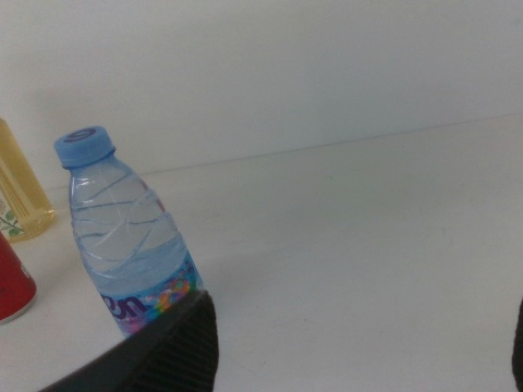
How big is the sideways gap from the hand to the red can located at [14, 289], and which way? Best guess: 29.1 cm left.
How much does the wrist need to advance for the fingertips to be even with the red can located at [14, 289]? 27.5 cm in the pointing direction.
